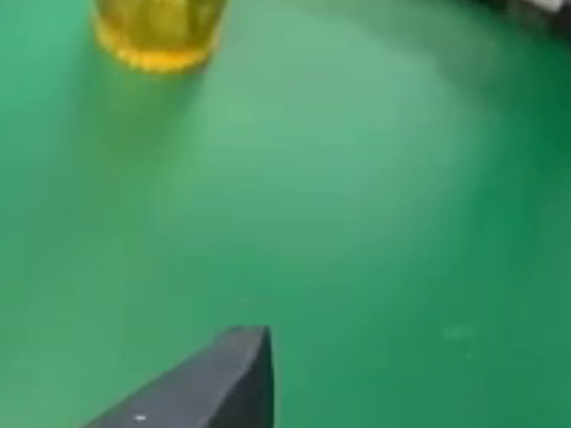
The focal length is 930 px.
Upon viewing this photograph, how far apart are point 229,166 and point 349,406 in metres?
0.126

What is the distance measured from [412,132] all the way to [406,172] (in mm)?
27

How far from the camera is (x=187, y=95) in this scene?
45.4 centimetres

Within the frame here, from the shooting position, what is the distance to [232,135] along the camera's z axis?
0.447m

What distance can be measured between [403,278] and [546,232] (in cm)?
8.7

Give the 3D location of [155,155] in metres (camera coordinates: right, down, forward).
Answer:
(-0.058, -0.027, 0.431)

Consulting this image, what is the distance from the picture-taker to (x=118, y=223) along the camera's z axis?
406 mm

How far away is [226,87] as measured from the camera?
462 millimetres

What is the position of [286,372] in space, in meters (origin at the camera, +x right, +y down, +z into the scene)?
(0.001, 0.065, 0.385)

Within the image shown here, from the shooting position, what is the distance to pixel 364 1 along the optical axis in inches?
20.53

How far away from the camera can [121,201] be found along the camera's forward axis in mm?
412

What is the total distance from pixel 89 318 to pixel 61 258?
1.17 inches

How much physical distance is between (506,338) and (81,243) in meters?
0.193

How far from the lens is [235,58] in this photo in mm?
475

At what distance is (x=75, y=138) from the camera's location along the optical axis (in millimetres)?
425

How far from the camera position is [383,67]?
1.629 ft

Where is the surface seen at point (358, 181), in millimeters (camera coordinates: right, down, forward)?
(36, -16, 450)

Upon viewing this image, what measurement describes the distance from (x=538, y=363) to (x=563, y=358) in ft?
0.049
